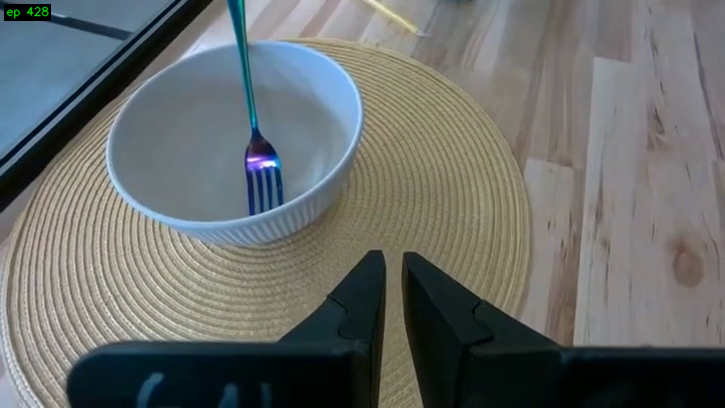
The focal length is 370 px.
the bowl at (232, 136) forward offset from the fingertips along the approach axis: 0.178 m
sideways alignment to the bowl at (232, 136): 0.110 m to the left
